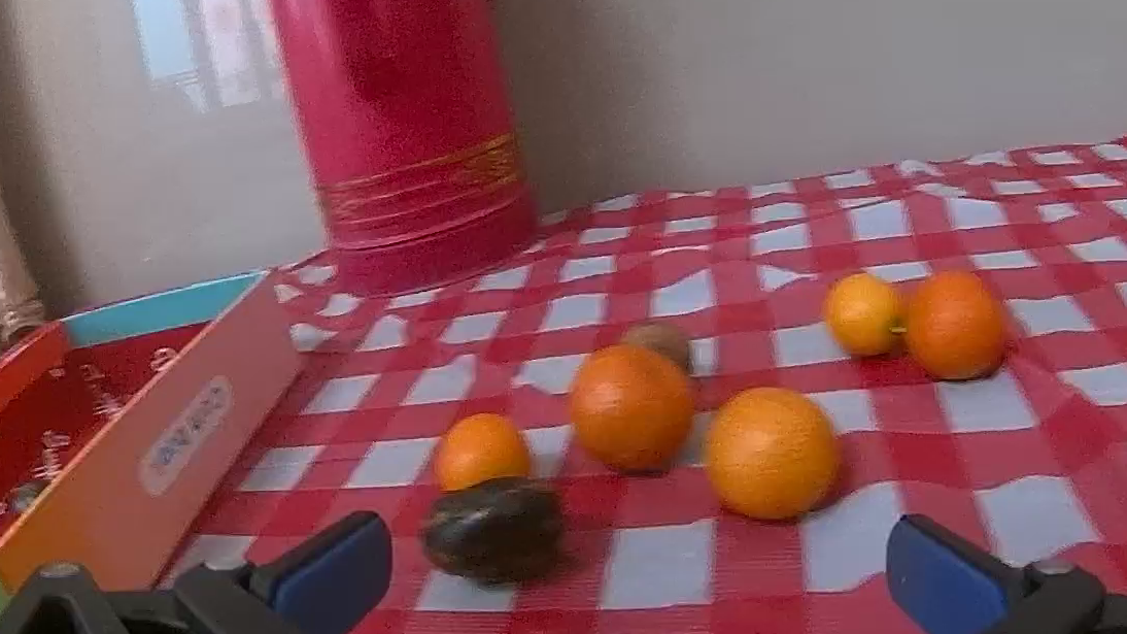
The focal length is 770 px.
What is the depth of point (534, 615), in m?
0.20
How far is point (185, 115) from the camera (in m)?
0.58
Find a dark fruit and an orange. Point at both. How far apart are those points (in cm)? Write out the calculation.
Dark fruit: pixel (498, 530), depth ≈ 19.4 cm
Orange: pixel (773, 451), depth ≈ 20.4 cm
Difference across the image ≈ 7.6 cm
Depth difference = 20.4 − 19.4 = 1.0 cm
Distance = √(difference across the image² + depth difference²) = √(7.6² + 1.0²) = 7.7 cm
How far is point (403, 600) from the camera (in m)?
0.21
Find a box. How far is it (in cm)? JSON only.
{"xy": [132, 404], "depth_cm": 23.3}
